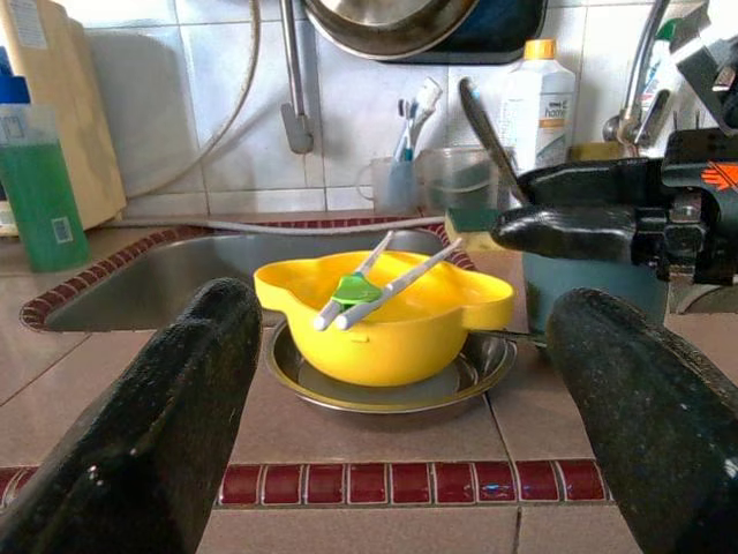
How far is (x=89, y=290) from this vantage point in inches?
19.35

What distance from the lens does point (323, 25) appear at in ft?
2.10

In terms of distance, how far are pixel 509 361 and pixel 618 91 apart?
0.62 meters

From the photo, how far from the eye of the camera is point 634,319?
0.268 ft

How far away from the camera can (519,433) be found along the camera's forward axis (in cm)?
23.8

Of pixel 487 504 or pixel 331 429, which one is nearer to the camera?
pixel 487 504

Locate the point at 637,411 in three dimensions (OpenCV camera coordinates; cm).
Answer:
(4.2, 2.1, 7.2)

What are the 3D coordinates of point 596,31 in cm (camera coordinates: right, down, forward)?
(33.2, -35.5, 66.7)

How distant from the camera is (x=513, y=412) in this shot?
0.25 m

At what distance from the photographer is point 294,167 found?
0.73 meters

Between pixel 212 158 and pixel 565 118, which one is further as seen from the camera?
pixel 212 158

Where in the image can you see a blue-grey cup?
(595, 284)

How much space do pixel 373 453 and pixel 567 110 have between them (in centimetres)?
57.0

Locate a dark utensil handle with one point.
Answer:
[484, 121]

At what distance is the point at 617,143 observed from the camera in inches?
27.06

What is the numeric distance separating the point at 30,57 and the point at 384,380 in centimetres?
57.3

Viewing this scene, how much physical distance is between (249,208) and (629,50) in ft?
2.04

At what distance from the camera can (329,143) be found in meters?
0.72

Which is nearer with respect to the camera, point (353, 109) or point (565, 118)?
point (565, 118)
